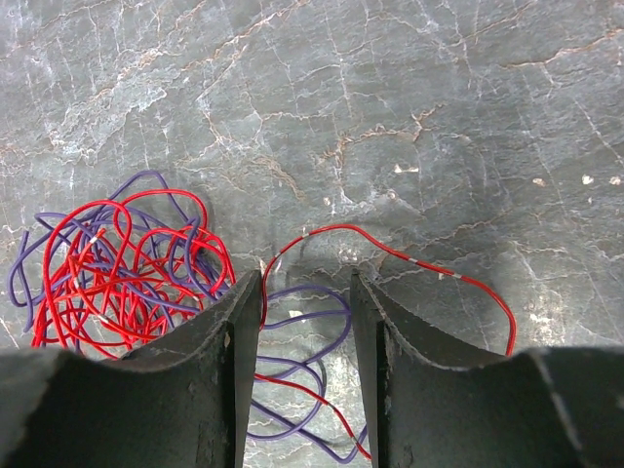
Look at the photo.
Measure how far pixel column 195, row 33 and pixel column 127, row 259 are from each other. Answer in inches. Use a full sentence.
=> The direct distance between pixel column 195, row 33 and pixel column 127, row 259 works out to 4.7 inches.
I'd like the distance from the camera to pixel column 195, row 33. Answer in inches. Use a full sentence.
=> The range from the camera to pixel column 195, row 33 is 7.2 inches.
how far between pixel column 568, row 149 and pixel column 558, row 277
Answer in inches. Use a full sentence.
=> A string stretched from pixel column 568, row 149 to pixel column 558, row 277 would measure 1.6 inches.
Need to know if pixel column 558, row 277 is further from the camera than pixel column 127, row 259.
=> nope
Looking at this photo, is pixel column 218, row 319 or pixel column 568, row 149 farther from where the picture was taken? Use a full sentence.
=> Of pixel column 218, row 319 and pixel column 568, row 149, the more remote from the camera is pixel column 568, row 149.
